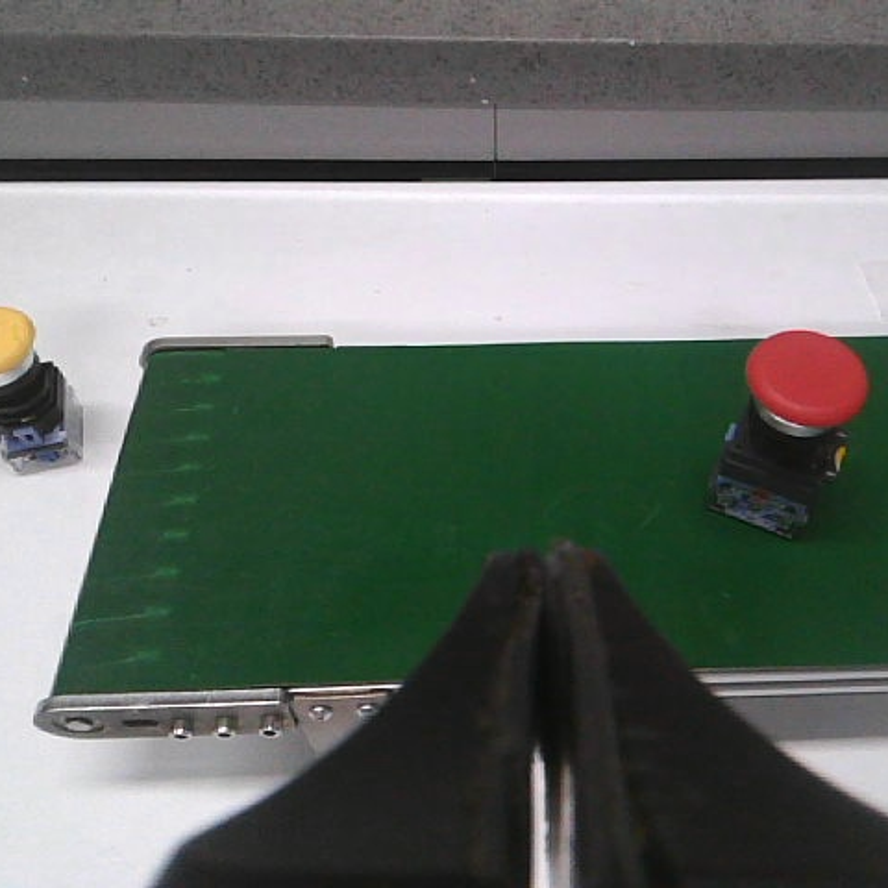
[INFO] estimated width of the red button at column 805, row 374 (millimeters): 38
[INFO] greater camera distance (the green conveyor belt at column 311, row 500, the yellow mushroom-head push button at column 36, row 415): yellow mushroom-head push button
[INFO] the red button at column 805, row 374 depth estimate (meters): 0.297
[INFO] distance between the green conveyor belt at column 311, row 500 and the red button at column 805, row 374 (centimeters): 18.3
